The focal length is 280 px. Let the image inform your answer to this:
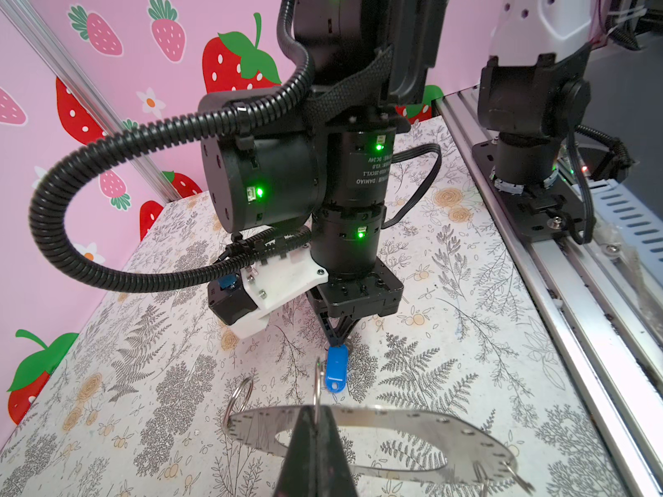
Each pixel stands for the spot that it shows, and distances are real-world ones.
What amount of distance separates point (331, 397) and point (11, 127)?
2.343ft

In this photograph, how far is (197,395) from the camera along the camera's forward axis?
0.328 meters

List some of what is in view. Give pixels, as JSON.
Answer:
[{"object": "keyring", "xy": [336, 368]}]

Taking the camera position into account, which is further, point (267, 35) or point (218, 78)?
point (218, 78)

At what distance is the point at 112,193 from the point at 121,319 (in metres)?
0.327

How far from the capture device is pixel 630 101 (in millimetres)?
423

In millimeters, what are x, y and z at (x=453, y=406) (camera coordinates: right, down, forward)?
(106, 130, 244)

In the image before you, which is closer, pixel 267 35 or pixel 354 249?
pixel 354 249

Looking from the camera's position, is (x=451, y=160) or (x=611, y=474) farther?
(x=451, y=160)

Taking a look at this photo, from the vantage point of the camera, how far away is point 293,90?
0.137m

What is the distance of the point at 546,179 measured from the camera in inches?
13.89

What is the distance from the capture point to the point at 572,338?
25.5 cm

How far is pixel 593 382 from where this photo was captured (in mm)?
229

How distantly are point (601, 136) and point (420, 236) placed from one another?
9.78 inches

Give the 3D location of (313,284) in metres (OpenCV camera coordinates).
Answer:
(-0.015, 0.027, 0.218)

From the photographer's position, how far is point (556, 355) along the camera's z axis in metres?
0.249

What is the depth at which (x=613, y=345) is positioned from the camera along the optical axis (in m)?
0.242

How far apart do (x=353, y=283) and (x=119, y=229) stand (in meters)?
0.675
